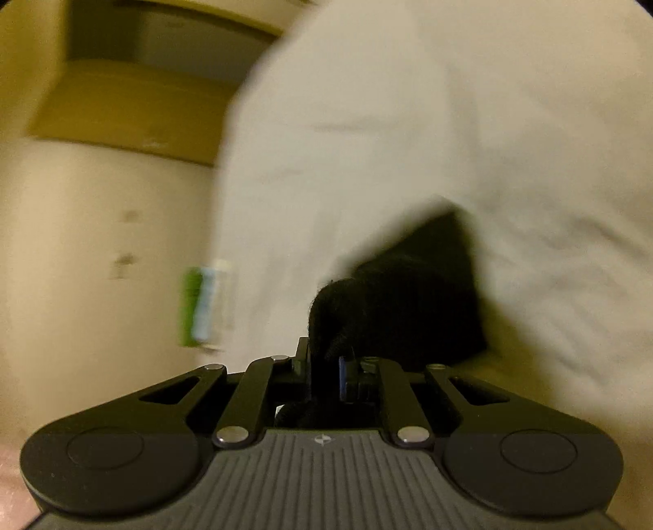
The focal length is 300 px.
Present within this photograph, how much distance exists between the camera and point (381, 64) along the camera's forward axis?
1.345ft

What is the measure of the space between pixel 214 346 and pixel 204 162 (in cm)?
160.3

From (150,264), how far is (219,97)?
1.483 m

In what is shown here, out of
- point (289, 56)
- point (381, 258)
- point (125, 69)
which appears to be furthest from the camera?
point (125, 69)

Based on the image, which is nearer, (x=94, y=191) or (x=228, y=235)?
(x=228, y=235)

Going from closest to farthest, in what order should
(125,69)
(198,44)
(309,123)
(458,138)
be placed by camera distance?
(458,138) < (309,123) < (125,69) < (198,44)

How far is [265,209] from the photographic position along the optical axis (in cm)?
75.5

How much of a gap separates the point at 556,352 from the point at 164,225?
7.377 feet

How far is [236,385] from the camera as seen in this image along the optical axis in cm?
8.4

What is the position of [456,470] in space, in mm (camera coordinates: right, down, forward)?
(24, 36, 43)

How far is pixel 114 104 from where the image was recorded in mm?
1572

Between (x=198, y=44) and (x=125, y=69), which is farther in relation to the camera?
(x=198, y=44)

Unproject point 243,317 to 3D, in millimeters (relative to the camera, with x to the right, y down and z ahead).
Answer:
(-228, 113, 817)

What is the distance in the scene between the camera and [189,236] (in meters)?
2.040

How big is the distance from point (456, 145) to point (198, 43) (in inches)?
138.04

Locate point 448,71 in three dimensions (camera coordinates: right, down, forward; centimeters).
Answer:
(15.0, -25.1, 28.4)

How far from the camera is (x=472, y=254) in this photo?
0.936ft

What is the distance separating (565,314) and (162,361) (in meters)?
2.163

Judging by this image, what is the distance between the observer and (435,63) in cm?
30.9

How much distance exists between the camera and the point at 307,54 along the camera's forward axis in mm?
652

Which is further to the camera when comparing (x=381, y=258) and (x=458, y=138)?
(x=381, y=258)

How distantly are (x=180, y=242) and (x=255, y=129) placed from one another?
54.57 inches

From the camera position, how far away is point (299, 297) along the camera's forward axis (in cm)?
59.3
